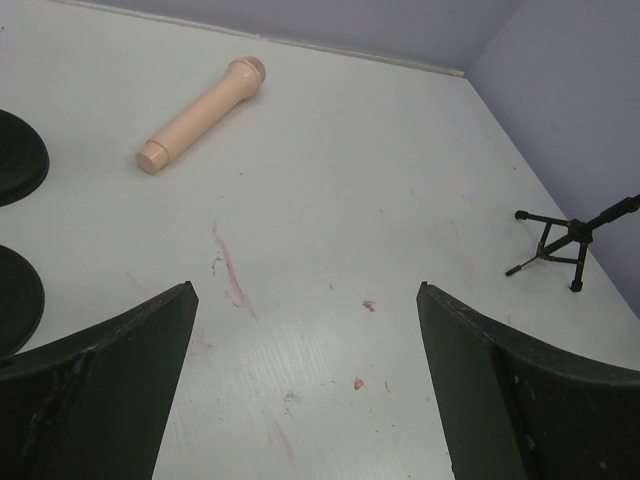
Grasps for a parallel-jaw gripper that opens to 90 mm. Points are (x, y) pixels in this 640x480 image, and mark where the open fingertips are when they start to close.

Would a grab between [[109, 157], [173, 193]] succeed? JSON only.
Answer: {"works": false, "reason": "slips"}

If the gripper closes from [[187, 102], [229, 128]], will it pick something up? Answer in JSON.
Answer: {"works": true}

